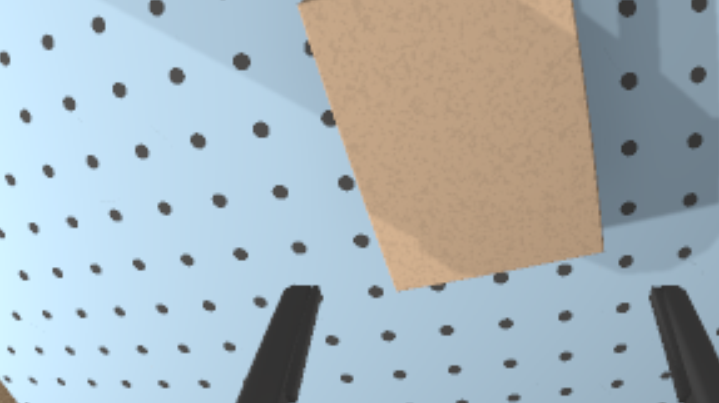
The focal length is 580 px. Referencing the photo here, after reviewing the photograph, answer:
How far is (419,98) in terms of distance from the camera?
0.18m

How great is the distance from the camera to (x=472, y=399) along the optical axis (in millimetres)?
320

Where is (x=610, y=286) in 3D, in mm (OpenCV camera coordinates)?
(124, 43, 266)

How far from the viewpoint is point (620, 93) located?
215 millimetres

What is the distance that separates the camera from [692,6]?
191mm

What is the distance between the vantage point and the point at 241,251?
0.926 feet

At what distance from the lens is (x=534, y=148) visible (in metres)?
0.19

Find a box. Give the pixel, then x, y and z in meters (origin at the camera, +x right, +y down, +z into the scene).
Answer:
(462, 108), at (0.033, -0.030, 0.182)

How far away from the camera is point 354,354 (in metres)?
0.31

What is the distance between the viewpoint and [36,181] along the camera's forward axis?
0.28 meters
